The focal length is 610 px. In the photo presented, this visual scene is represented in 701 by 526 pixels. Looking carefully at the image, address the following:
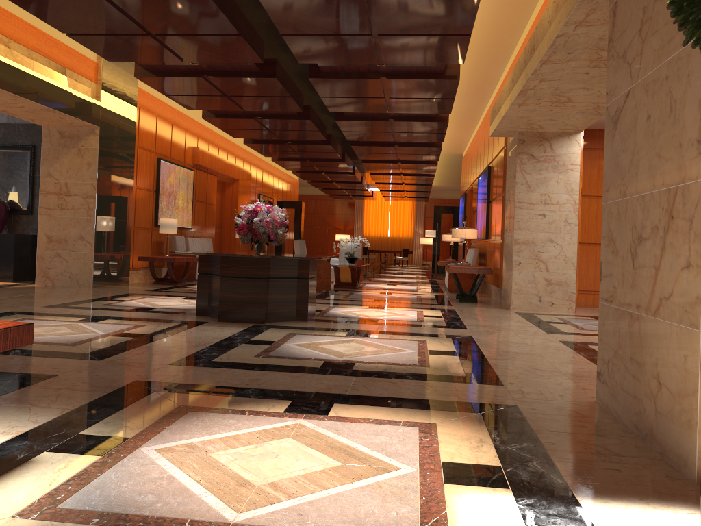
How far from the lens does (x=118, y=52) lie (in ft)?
25.9

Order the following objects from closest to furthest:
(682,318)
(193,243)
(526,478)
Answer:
(526,478) < (682,318) < (193,243)

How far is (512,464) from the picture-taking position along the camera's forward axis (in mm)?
2516

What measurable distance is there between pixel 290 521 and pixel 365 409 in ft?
4.56

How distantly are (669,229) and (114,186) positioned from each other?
10.0 meters

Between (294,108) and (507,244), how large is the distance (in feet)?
14.4

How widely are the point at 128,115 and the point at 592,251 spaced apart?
8.66m

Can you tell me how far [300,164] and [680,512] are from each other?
54.9ft

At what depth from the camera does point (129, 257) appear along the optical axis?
11580mm

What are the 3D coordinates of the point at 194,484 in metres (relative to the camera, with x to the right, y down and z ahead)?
(-0.56, 0.88, 2.18)

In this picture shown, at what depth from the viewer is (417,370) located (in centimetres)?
439

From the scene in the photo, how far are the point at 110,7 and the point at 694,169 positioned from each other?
5.91 m

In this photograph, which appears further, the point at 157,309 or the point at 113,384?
the point at 157,309

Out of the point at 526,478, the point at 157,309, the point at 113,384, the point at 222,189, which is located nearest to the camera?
the point at 526,478

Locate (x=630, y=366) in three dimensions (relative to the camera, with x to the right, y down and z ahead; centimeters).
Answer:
(144, 65, 311)

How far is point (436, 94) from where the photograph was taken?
9428mm

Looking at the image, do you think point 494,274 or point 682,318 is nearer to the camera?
point 682,318

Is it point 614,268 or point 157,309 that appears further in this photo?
point 157,309

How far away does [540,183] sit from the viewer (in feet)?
30.2

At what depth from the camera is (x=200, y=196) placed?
15.4m

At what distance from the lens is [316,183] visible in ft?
77.4

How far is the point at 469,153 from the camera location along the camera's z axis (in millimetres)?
17862

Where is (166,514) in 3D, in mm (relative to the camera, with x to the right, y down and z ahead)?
(-587, 877, 1929)
